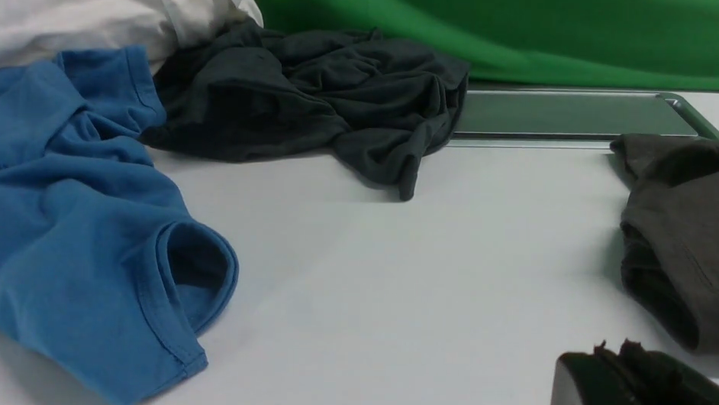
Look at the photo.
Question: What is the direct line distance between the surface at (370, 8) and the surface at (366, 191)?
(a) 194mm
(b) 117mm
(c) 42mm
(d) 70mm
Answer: a

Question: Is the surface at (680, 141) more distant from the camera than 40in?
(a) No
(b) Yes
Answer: a

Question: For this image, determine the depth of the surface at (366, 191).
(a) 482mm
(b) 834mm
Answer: a

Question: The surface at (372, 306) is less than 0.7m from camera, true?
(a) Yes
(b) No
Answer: a

